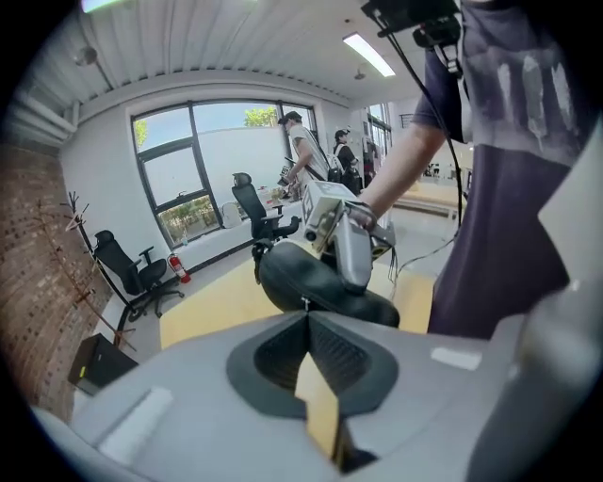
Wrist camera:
What's the range from the camera to point (415,209)? 275 centimetres
Point (415,209) and point (204,250): distance? 426 centimetres
Depth estimate for point (226,184), please. 205 centimetres
quick check: point (353,116) or point (222,298) closer to cam? point (222,298)
Tell me: point (191,165) or point (357,116), which is nearer the camera? point (191,165)
